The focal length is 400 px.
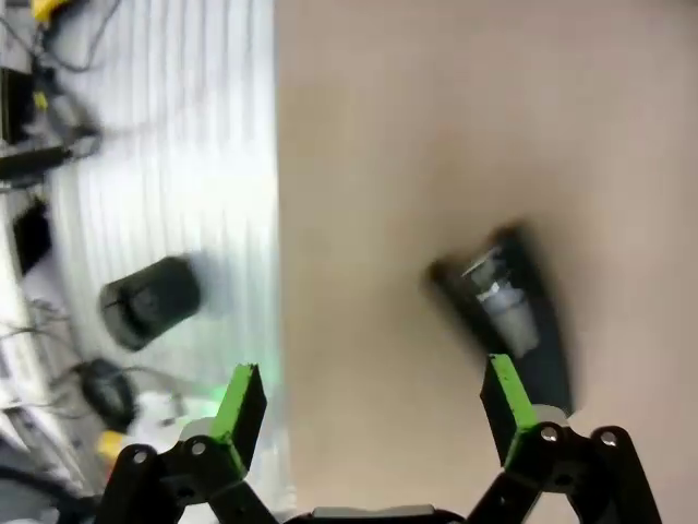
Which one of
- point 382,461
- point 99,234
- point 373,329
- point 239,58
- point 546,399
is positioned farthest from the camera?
point 99,234

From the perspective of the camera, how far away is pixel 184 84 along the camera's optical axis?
0.38 meters

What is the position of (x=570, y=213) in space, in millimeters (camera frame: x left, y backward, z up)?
(-118, -187, 30)

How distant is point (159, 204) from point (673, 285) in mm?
499

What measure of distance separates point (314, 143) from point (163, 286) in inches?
10.92

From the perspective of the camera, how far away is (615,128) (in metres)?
0.17

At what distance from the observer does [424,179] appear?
206 mm

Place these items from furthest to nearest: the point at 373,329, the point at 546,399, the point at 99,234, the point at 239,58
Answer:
the point at 99,234 > the point at 239,58 > the point at 373,329 > the point at 546,399

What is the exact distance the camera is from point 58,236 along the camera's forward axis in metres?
0.51

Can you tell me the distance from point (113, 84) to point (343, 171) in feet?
1.32

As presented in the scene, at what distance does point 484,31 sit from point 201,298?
405 mm

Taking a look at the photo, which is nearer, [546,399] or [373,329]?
[546,399]

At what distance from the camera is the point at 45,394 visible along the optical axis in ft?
1.68

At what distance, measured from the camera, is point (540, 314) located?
0.603ft

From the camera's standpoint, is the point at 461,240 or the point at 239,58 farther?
the point at 239,58

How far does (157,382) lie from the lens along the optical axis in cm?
51.1

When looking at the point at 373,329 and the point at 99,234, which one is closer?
the point at 373,329

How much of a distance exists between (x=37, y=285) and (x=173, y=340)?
295 mm

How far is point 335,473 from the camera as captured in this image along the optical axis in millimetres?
287

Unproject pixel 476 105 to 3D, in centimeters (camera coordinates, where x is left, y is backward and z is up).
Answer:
(-6.6, -18.6, 8.5)

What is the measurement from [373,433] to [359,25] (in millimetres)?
261

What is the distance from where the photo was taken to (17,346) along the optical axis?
1.602 feet

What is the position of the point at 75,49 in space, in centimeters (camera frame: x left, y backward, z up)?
(39.5, -41.2, 32.0)
